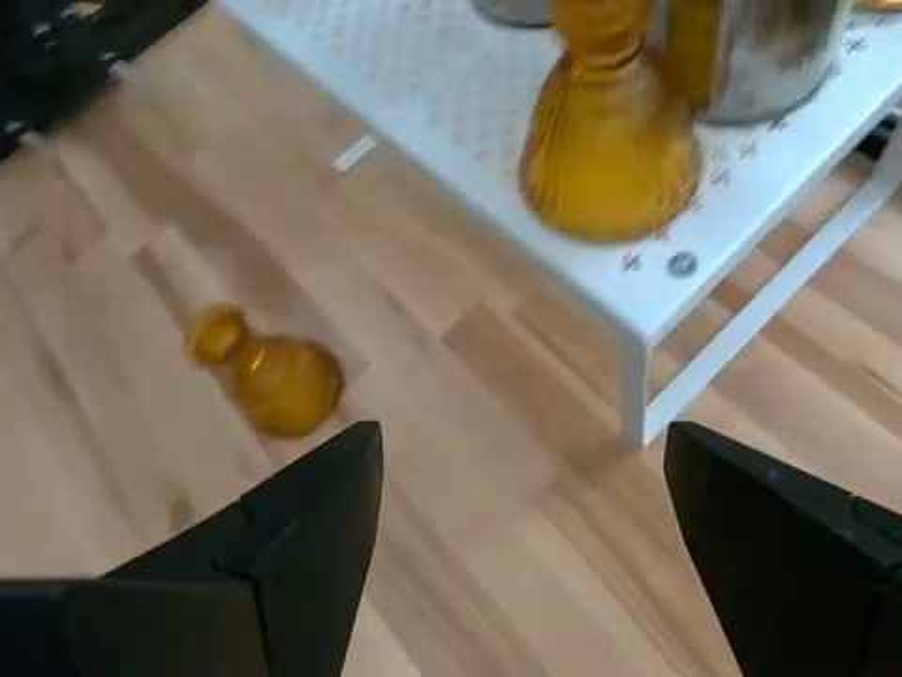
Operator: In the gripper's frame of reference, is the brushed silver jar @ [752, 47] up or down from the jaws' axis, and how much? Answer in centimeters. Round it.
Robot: 8 cm up
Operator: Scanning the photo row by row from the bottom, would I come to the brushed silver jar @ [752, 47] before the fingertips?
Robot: no
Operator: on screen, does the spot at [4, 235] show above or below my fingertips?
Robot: above
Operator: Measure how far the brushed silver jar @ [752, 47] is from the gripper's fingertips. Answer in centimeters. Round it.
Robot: 17 cm
